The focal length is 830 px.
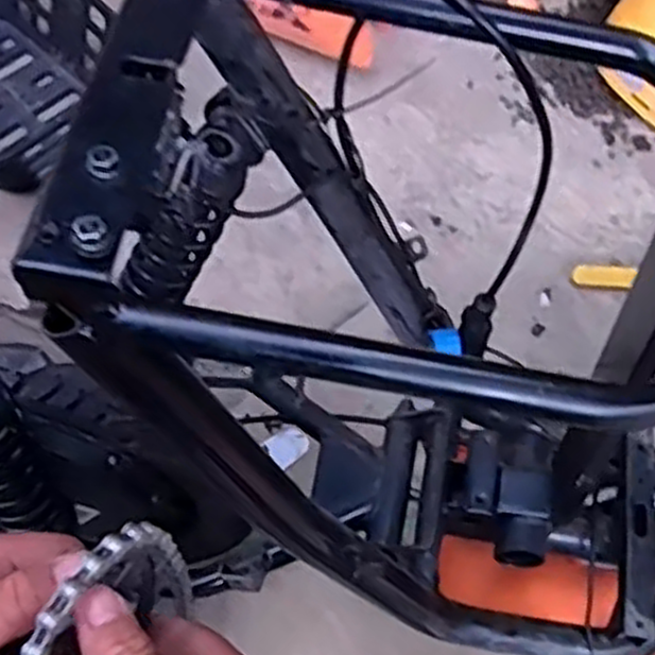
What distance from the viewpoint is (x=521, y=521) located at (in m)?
0.592

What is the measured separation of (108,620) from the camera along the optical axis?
31.6 centimetres

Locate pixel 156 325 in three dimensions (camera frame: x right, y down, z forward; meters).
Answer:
(-0.062, 0.001, 0.315)

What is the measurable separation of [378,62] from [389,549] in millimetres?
818

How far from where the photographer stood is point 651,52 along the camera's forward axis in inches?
15.83

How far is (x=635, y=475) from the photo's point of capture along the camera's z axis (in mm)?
640

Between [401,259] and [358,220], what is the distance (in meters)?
0.060

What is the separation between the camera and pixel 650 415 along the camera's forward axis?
31.3 cm

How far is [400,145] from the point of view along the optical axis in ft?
3.838

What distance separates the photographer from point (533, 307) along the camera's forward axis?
1.048m

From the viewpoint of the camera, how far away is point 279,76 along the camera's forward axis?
47.3 cm

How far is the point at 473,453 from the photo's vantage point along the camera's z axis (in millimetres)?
623

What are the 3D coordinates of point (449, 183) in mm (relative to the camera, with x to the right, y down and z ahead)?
(165, -184, 1146)

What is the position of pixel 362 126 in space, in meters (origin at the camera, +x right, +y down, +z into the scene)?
(0.051, -0.257, 1.170)
